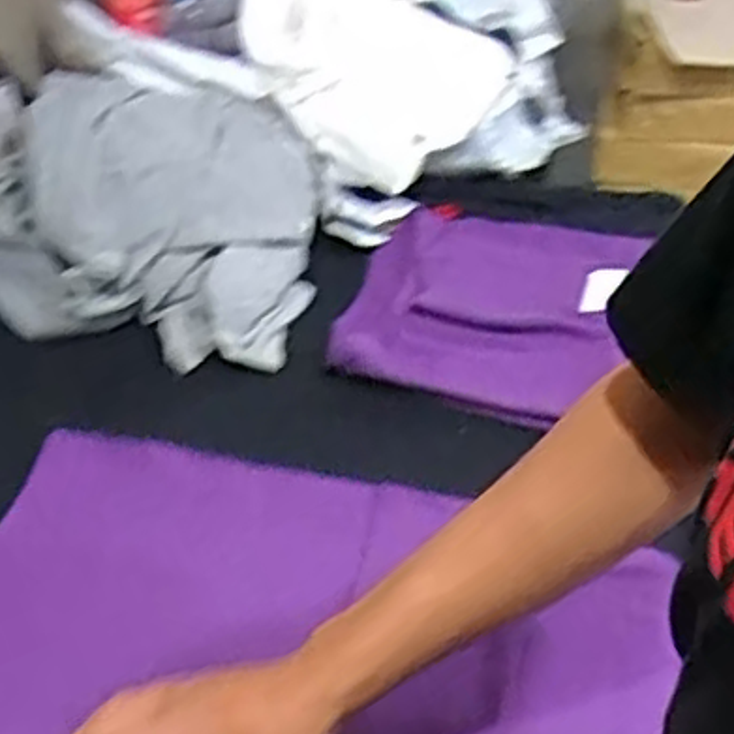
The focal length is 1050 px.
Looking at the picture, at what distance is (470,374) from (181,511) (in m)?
0.295

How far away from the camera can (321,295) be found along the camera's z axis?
1.020m

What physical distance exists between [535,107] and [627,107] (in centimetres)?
36.9

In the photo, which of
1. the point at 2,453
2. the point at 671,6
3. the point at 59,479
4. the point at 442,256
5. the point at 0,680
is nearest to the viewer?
the point at 0,680

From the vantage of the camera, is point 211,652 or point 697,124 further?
point 697,124

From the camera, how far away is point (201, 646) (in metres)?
0.728

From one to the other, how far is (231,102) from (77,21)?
214 mm

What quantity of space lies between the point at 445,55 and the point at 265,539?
0.629m

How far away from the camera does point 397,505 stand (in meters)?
0.779

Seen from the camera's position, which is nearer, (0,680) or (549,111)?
(0,680)

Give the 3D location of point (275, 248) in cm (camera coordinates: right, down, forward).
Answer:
(-8.7, -11.2, 99.6)

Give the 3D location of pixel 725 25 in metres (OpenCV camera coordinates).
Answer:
(0.504, -0.480, 1.470)

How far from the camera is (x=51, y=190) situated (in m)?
0.962

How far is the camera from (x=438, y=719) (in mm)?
681

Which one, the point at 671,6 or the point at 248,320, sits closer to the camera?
the point at 248,320

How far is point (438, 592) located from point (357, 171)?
2.185 feet

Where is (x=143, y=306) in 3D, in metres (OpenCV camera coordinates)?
(-0.211, -0.057, 0.990)

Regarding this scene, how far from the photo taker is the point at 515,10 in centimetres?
126.7

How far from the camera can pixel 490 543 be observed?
1.841 ft

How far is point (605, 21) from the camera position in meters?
1.704

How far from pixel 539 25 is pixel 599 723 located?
2.772 ft

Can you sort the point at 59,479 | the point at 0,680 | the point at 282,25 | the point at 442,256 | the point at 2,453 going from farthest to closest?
the point at 282,25, the point at 442,256, the point at 2,453, the point at 59,479, the point at 0,680

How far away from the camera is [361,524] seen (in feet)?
2.539
